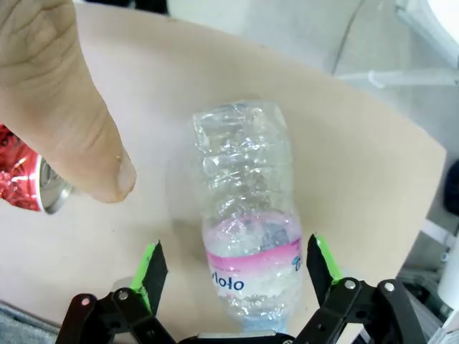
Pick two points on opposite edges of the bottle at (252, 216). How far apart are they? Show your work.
Physical size ≈ 5.3 cm
Edges: (202, 221), (298, 213)
Apparent size = √((298 − 202)² + (221 − 213)²) = 96 px
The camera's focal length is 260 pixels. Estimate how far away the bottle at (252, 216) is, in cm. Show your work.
Distance = focal length × physical size / apparent size = 260 × 5.3 / 96 = 14.4 cm
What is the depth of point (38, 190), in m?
0.11
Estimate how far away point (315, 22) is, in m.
0.92
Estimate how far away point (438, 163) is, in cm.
19.7
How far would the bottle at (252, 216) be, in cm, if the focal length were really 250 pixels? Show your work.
Distance = focal length × physical size / apparent size = 250 × 5.3 / 96 = 13.8 cm
